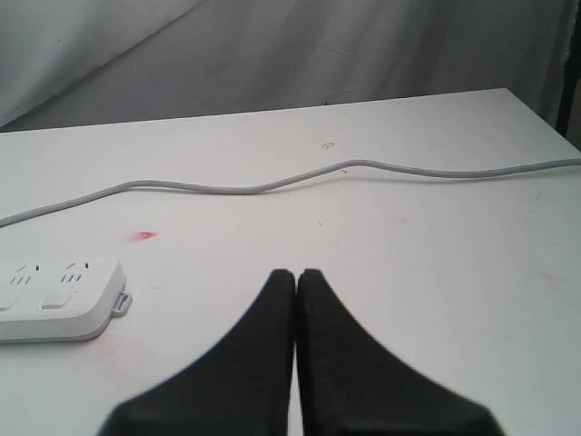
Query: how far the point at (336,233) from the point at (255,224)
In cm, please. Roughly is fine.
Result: 8 cm
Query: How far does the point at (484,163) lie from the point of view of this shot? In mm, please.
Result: 500 mm
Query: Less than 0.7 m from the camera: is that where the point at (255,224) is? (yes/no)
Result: yes
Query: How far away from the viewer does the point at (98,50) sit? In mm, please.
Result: 892 mm
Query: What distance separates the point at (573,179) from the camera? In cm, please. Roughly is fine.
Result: 46 cm
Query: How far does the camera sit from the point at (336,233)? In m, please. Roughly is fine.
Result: 0.42 m
